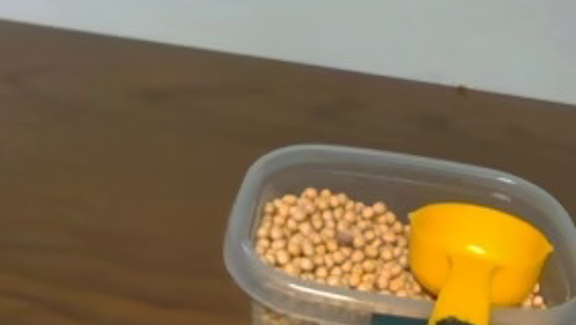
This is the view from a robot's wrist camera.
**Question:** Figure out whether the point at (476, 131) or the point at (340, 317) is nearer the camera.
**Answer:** point at (340, 317)

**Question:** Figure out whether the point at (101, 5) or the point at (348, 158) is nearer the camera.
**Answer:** point at (348, 158)

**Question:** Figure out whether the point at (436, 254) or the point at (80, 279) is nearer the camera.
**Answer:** point at (436, 254)

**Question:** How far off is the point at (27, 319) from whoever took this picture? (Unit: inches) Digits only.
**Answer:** 12.8

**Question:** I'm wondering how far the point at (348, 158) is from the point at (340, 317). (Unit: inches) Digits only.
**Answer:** 4.3

